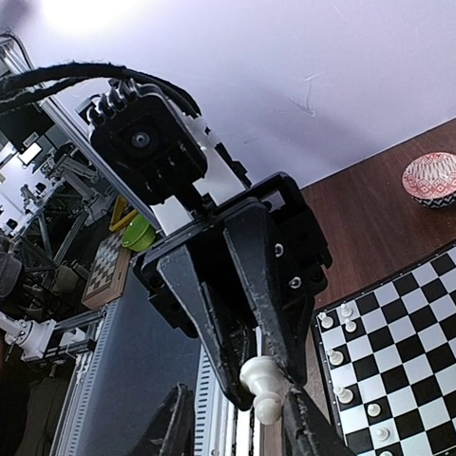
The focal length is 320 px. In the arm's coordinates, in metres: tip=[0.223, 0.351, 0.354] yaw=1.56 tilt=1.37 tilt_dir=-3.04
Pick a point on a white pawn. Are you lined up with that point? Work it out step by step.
White pawn: pixel (344, 394)
Where the gripper would land, going straight down: (247, 404)
Offset right in the image ≈ -0.025 m (measured parallel to the ground, though from here the point appears right of the landing spot)
Offset up in the image ≈ 0.113 m
Image right, in the arm's axes = (cos(yaw), sin(yaw)) = (cos(1.56), sin(1.56)) = (0.011, 1.000)
Image up, in the arm's axes = (-sin(yaw), cos(yaw)) = (-1.000, 0.011)
Move = offset right × image right + offset up × image up = -0.025 × (0.011, 1.000) + 0.113 × (-1.000, 0.011) = (-0.113, -0.024) m
Goal = tip + move = (0.223, 0.351) + (-0.113, -0.024) = (0.110, 0.327) m
Distance to move = √((-0.113)² + (-0.024)²) = 0.116 m
Lined up (within 0.02 m)? 0.116 ≥ 0.02, so no
